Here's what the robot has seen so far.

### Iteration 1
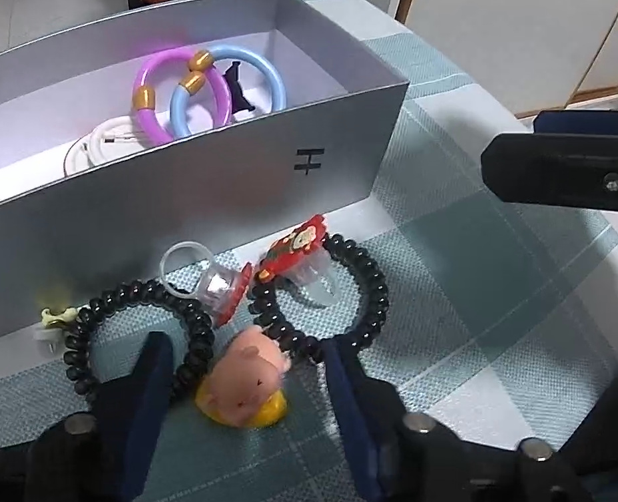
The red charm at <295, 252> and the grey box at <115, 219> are 0.058 m apart.
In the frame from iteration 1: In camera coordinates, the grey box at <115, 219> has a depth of 0.110 m.
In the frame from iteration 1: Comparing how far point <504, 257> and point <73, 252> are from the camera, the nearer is point <73, 252>.

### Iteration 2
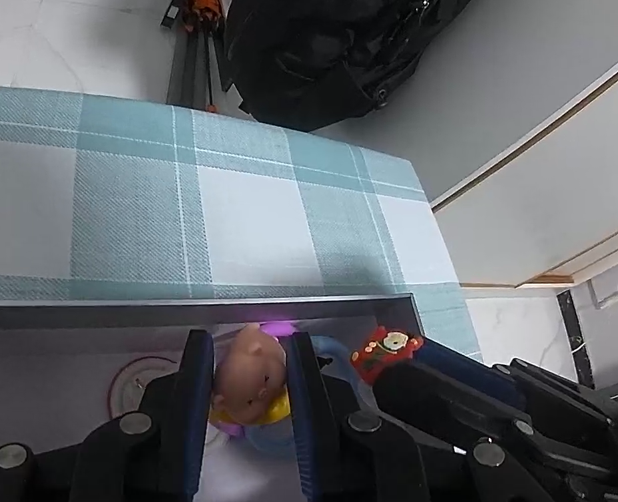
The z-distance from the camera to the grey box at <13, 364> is 0.124 m.

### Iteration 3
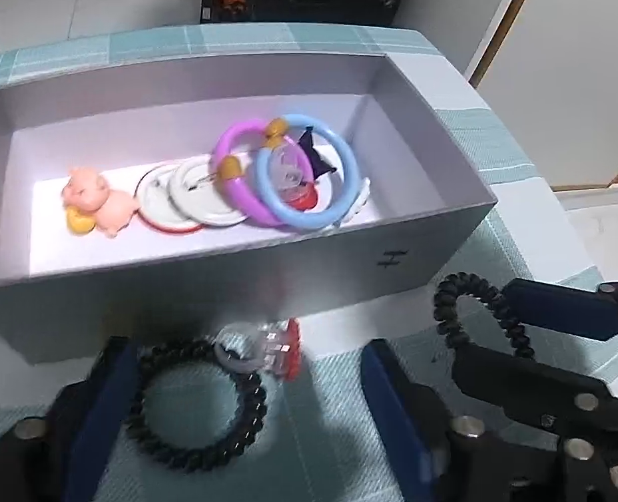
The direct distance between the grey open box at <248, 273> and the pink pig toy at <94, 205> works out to 0.083 m.
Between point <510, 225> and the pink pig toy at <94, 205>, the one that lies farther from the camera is point <510, 225>.
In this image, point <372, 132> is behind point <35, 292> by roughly 0.116 m.
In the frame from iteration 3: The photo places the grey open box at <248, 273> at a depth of 0.119 m.
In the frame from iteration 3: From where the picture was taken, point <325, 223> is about 0.182 m away.
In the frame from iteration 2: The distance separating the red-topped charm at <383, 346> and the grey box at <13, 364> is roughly 0.139 m.
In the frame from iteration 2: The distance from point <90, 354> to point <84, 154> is 0.105 m.
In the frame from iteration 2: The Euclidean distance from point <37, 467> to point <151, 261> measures 0.132 m.
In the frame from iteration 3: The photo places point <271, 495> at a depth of 0.126 m.
